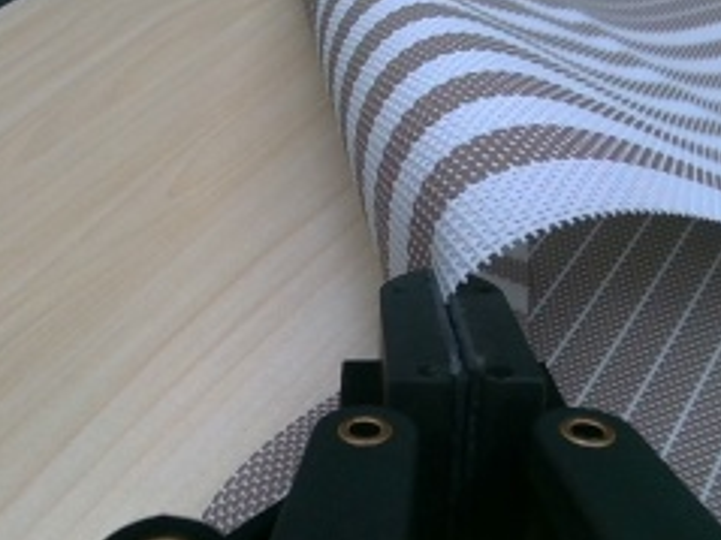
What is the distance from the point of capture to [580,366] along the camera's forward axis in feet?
0.631

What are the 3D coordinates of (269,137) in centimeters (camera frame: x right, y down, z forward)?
(-3.7, -5.4, 27.0)

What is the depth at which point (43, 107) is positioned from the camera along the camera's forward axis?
0.972 feet

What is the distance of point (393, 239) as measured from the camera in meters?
0.166

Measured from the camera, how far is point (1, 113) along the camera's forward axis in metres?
0.296

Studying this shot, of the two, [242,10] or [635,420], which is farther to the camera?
[242,10]

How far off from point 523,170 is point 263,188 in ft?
0.451

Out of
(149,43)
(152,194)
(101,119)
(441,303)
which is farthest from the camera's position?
(149,43)

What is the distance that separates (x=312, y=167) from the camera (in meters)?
0.257

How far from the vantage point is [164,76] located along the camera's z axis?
0.302 meters

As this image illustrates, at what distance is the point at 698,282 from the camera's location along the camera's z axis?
0.208 m

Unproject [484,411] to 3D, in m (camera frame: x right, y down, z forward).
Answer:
(0.016, 0.018, 0.081)

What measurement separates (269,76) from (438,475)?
0.803 feet

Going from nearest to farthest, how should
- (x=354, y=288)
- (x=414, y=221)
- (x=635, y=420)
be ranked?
(x=414, y=221) → (x=635, y=420) → (x=354, y=288)

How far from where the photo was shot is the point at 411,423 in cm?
7.3

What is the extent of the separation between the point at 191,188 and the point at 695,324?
0.185 metres

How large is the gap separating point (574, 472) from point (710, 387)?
145 millimetres

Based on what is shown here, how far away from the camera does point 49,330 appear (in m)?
0.221

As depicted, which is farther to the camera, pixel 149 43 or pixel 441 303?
pixel 149 43

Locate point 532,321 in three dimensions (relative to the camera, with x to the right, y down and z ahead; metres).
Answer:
(0.054, 0.016, 0.204)

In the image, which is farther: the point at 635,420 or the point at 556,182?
the point at 635,420

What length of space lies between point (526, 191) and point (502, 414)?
0.059 m

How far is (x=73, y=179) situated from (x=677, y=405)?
23.3cm
